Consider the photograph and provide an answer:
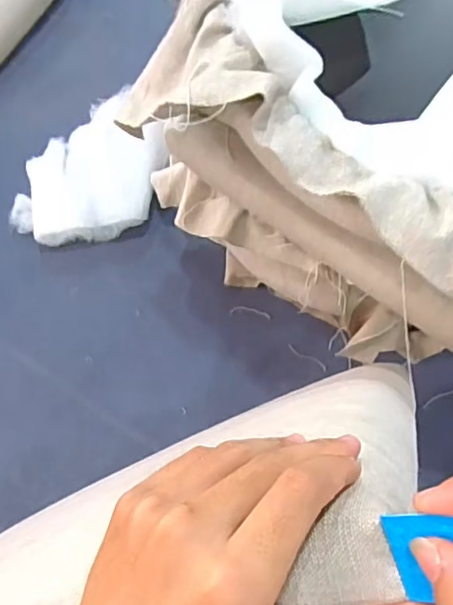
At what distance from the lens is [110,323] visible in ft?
2.660

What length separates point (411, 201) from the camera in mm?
435

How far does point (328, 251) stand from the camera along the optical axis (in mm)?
611

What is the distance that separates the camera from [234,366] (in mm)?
792

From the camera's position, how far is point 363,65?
52.7 centimetres

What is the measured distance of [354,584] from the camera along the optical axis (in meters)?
0.186

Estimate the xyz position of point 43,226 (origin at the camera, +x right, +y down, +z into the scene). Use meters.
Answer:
(-0.283, -0.106, 0.844)

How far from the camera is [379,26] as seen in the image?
54.3cm

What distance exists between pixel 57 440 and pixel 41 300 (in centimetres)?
23.3

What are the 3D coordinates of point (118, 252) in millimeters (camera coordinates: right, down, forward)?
(-174, -70, 877)

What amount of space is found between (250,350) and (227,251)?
0.544ft

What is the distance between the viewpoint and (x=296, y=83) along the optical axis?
1.599 ft

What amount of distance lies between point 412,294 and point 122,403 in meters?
0.404

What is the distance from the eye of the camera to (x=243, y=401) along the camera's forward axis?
0.761 meters

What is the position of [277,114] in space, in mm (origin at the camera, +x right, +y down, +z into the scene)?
(37, -140, 477)

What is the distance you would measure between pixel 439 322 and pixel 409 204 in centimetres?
19.4

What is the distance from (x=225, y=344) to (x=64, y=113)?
0.531 metres

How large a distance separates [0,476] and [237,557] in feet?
2.049
